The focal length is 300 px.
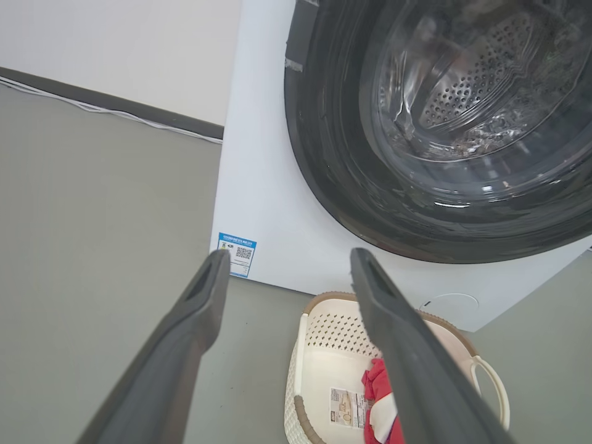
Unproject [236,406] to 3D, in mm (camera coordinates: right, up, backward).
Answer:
(-90, -279, -452)

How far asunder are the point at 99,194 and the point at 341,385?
2.141 ft

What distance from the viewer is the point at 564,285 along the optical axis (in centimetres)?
86.4

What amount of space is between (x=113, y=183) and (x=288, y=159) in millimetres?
536

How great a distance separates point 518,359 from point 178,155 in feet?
3.216

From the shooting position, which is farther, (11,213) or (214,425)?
(11,213)

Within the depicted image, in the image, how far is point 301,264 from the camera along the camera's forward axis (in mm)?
541

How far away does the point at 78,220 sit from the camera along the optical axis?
0.611 metres

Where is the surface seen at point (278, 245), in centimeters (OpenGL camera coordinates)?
(-3.1, -4.0, -51.4)

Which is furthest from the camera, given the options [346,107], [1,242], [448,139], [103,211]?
[103,211]

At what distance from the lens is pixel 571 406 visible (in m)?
0.590

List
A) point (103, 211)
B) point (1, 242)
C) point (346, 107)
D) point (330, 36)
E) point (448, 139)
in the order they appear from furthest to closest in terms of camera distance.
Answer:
point (103, 211) > point (1, 242) > point (448, 139) > point (346, 107) > point (330, 36)

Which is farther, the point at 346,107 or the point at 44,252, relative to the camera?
the point at 44,252

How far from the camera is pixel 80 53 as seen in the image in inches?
30.80

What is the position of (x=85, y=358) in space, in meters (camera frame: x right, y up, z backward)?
(-0.320, -0.208, -0.444)

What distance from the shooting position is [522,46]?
316 mm

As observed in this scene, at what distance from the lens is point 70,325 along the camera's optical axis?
0.469 m

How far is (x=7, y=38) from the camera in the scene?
763mm

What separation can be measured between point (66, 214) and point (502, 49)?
79.7 cm

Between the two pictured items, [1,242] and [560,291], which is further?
[560,291]

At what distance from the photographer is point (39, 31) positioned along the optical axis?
746 millimetres

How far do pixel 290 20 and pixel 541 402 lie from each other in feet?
2.640

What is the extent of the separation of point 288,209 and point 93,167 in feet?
1.911
